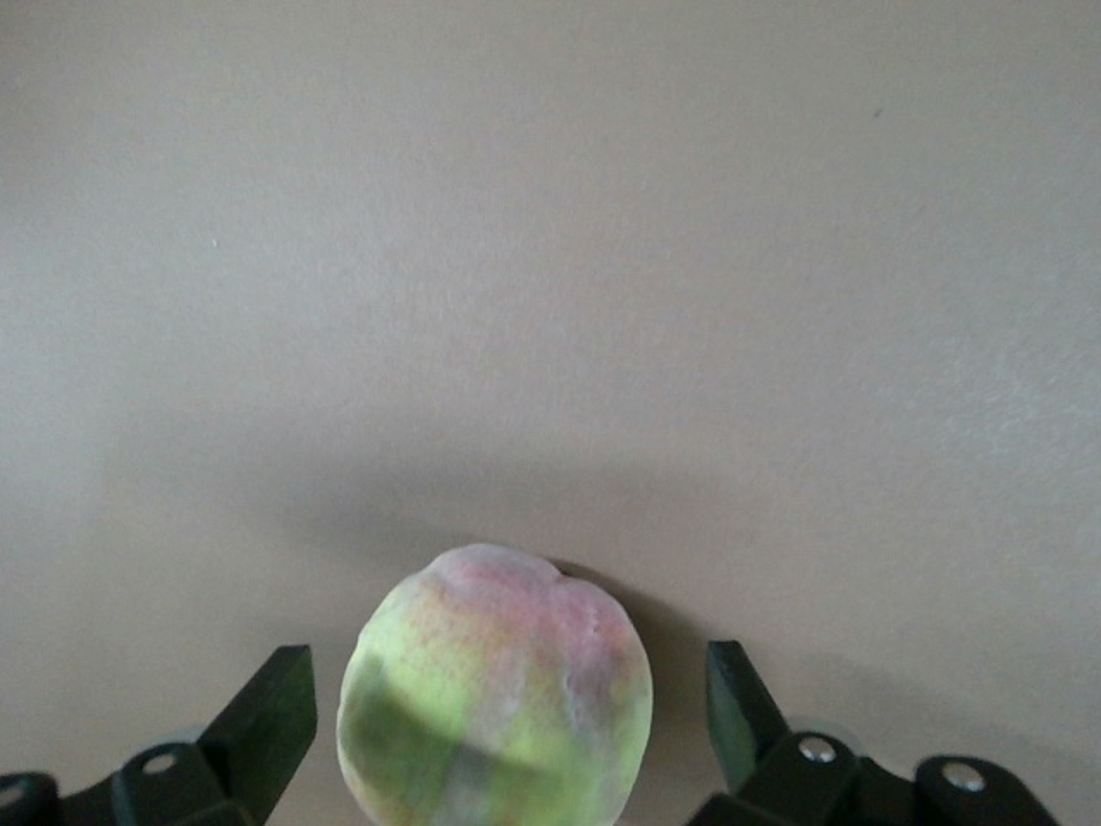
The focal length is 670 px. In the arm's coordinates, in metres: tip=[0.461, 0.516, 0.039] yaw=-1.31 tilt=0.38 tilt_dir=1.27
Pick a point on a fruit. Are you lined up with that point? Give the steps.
Fruit: pixel (499, 689)
Where the gripper would land: (510, 658)
Error right in the image ≈ 0.007 m
Error up in the image ≈ 0.000 m
Image right, in the arm's axes = (cos(yaw), sin(yaw)) = (cos(-1.31), sin(-1.31)) = (0.258, -0.966)
Image up, in the arm's axes = (-sin(yaw), cos(yaw)) = (0.966, 0.258)
Move = error right × image right + error up × image up = 0.007 × (0.258, -0.966) + 0.000 × (0.966, 0.258) = (0.002, -0.007) m
Target = tip + move = (0.461, 0.516) + (0.002, -0.007) = (0.463, 0.509) m
Distance to move = √(0.002² + (-0.007)²) = 0.007 m
Lined up (within 0.02 m)? 0.007 < 0.02, so yes
